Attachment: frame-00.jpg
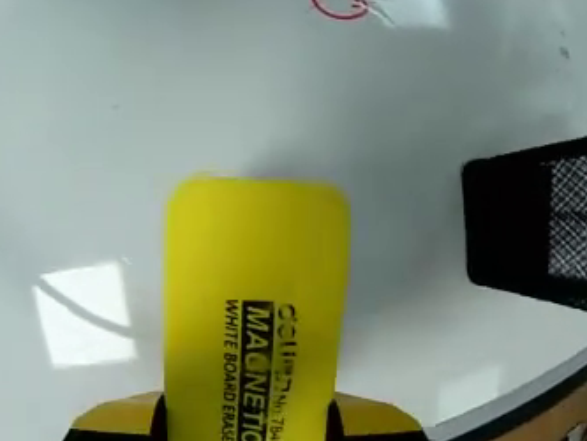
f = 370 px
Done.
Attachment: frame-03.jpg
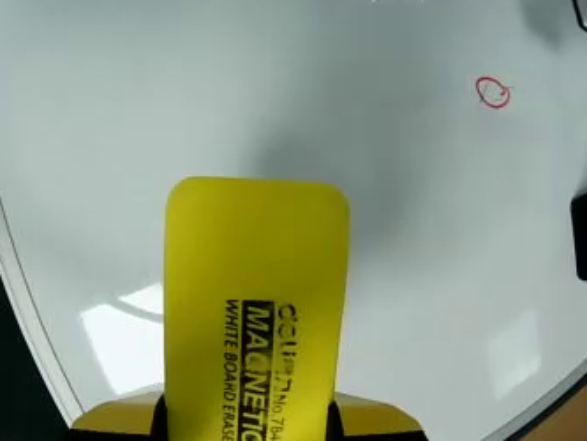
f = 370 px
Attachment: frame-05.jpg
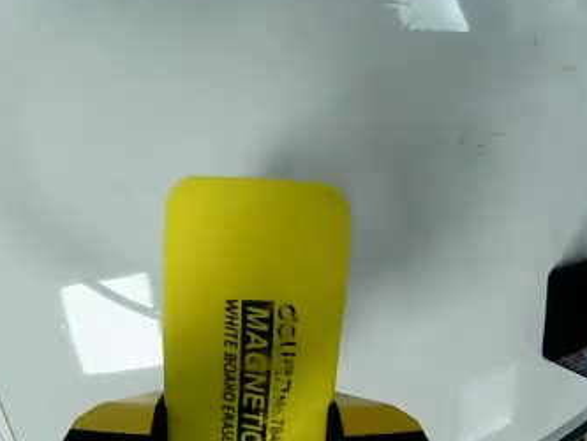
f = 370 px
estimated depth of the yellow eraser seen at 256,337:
9 cm
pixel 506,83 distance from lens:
22 cm
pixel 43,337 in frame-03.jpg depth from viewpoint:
18 cm
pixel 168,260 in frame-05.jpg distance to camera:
9 cm
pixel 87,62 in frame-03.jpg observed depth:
19 cm
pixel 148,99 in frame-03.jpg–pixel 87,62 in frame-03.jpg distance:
5 cm
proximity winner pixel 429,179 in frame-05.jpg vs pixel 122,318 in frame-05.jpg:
pixel 122,318 in frame-05.jpg
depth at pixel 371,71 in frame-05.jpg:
21 cm
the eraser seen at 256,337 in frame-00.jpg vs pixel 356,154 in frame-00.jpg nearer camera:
the eraser seen at 256,337 in frame-00.jpg
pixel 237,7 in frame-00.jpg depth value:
17 cm
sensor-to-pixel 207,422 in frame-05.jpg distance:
9 cm
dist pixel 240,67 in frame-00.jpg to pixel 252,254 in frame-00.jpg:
12 cm
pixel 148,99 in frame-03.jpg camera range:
20 cm
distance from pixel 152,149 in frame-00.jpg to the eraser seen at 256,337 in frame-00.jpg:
11 cm
